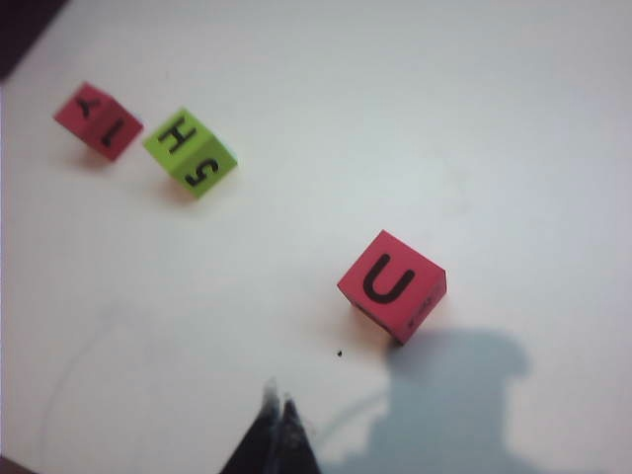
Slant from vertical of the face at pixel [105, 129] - 2°
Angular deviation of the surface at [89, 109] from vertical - 87°
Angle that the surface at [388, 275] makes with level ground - 1°
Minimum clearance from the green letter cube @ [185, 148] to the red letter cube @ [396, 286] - 17.2 cm
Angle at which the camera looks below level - 61°
